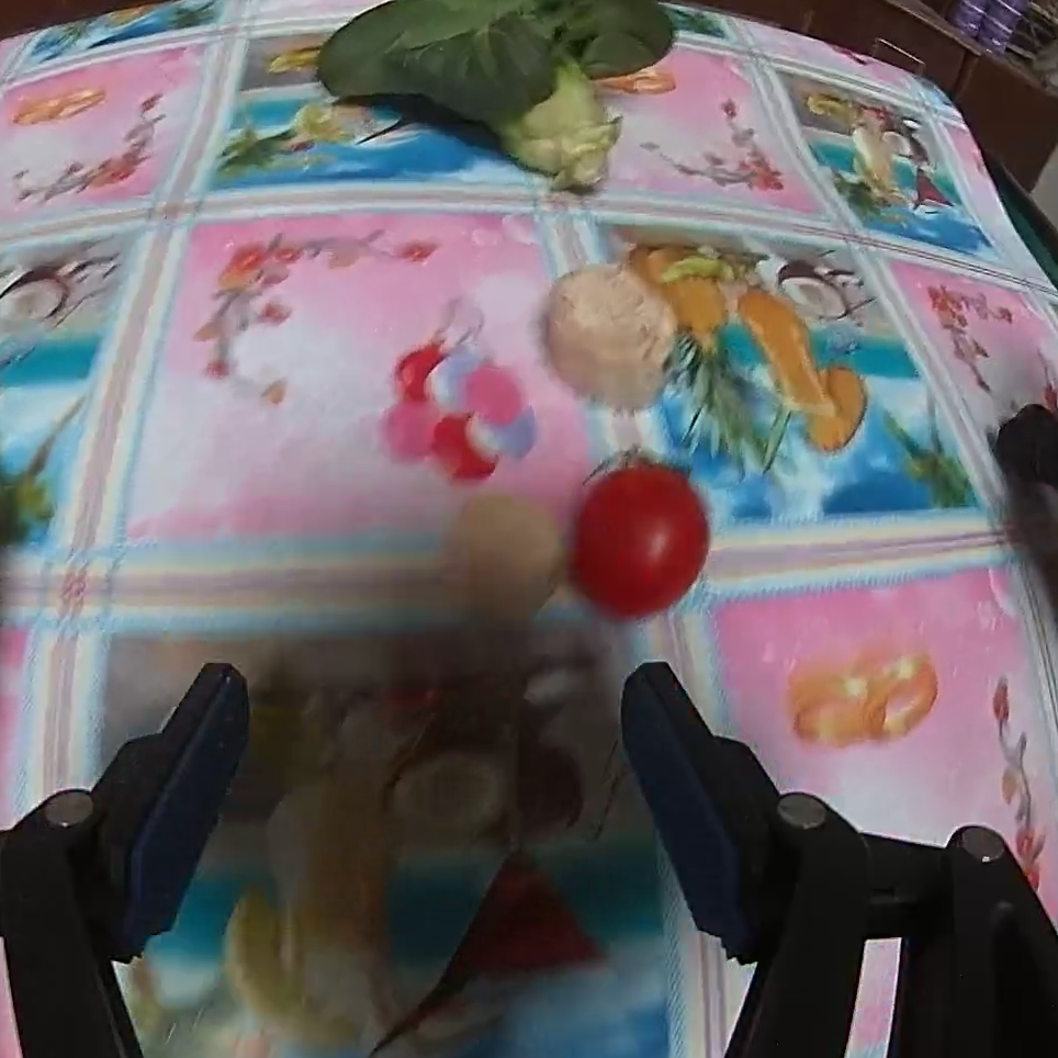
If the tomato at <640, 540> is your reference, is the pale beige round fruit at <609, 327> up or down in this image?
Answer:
up
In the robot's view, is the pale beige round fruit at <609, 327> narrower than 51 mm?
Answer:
yes
